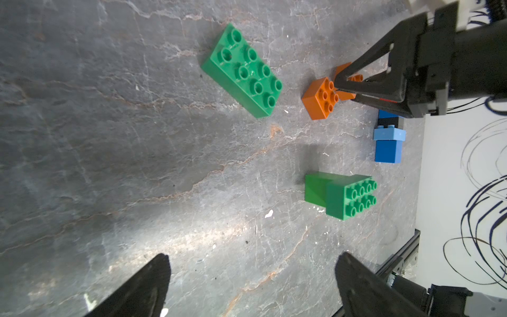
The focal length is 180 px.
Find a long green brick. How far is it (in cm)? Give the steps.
Position in the image: (233, 65)
Edges: (215, 45), (276, 101)
Size in pixels = √((276 - 215)² + (101 - 45)²) = 83 px
True size ≈ 6.0 cm
Depth = focal length × true size / size in pixels = 180 × 6.0 / 83 = 13.0 cm
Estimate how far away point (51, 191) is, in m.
0.094
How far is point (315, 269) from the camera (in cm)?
24.8
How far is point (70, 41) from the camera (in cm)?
9.4
